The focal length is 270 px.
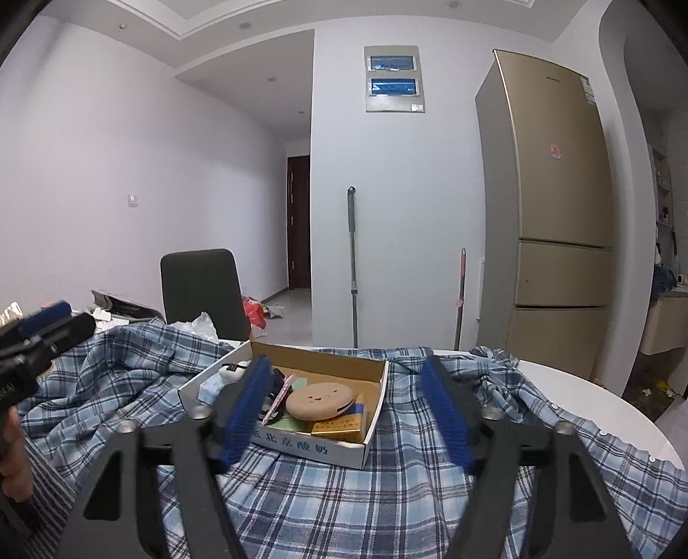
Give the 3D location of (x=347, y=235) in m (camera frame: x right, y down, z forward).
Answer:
(0.018, -0.234, 1.452)

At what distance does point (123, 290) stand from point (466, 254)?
85.04 inches

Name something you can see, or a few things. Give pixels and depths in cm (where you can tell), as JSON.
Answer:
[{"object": "shallow white cardboard box", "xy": [345, 448], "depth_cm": 22.3}, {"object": "blue plaid cotton shirt", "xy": [353, 493], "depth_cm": 19.7}, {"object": "white round table", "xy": [611, 408]}, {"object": "round tan case", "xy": [320, 400], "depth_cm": 28.8}]

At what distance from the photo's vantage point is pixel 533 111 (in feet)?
2.331

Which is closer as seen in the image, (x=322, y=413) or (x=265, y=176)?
(x=322, y=413)

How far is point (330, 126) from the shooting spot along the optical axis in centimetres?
136.5

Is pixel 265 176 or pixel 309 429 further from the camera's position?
pixel 265 176

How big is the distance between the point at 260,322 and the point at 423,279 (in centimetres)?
176.4

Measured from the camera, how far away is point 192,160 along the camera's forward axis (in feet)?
6.636

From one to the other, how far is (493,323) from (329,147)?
49.05 inches

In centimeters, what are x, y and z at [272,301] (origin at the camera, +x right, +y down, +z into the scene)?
(-101.8, 30.3, 378.3)

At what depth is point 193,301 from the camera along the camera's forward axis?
1.057m

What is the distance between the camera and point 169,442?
2.43 inches

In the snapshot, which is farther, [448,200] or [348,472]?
[448,200]

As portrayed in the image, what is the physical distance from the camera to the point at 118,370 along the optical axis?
0.329m

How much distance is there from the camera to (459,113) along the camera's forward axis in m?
1.205

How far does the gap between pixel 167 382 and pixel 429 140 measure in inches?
58.80

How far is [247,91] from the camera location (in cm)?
216.4
